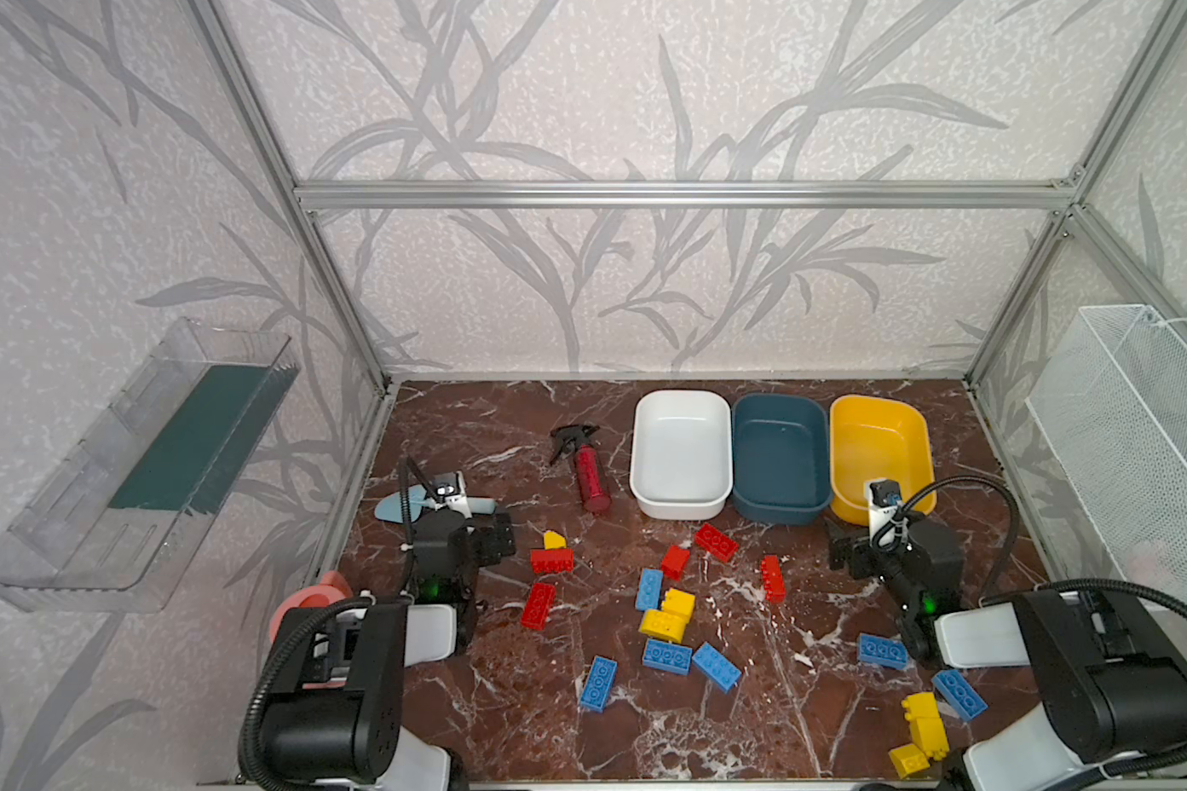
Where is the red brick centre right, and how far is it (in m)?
(772, 572), 0.937 m
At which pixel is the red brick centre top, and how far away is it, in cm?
(707, 538), 98.4 cm
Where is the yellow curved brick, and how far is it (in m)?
(669, 626), 0.895 m
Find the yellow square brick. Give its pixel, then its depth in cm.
(675, 600), 90.7 cm
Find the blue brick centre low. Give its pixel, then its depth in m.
(671, 656), 0.863 m
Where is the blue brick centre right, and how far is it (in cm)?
(723, 672), 85.6 cm
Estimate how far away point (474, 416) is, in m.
1.176
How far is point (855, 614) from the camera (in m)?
0.924
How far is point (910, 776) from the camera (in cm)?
78.2
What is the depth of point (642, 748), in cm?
80.6
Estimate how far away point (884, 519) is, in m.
0.830
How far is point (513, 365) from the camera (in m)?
1.256
